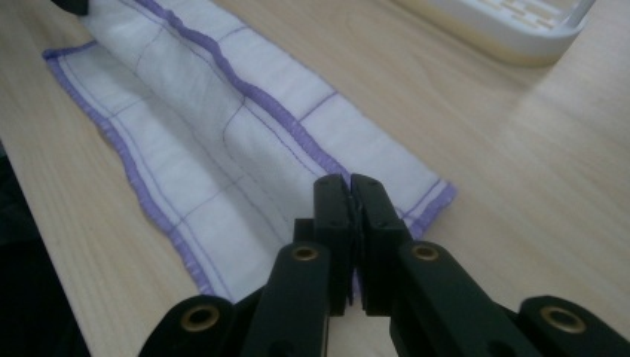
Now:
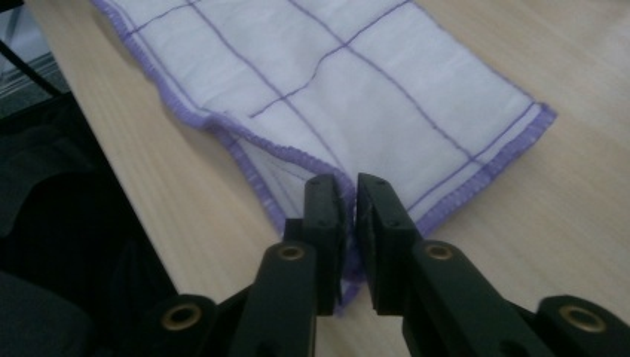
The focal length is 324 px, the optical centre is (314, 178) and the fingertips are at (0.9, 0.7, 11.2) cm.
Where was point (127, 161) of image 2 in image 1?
[65, 251]
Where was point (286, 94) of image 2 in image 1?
[235, 179]
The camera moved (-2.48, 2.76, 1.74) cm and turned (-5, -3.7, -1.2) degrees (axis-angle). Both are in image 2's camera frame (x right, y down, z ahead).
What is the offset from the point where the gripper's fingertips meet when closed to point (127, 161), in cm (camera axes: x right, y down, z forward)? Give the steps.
In image 1: (65, 251)
Lens distortion: small
Without the rotation = (65, 251) rotated by (5, 3.7, 1.2) degrees = (99, 215)
Shift in y = 215 - 161 = 54 px
Pixels from centre = 215 - 178 = 37 px
Depth = (focal length · move down - pixels from centre · move ahead) / shift = (324 · 2.76 - 37 · 1.74) / 54 = (894.24 - 64.38) / 54 = 829.86 / 54 = 15.4 cm
Right of the camera = (x - centre x) · depth / focal length = (127 - 314) · 15.4 / 324 = -8.9 cm
Down from the camera = (y - centre y) · depth / focal length = (161 - 178) · 15.4 / 324 = -0.8 cm
From the fingertips = (right, down, depth) - fingertips = (-8.9, -0.8, 15.4) - (0.9, 0.7, 11.2) = (-9.8, -1.5, 4.2) cm
Between the fingers? no
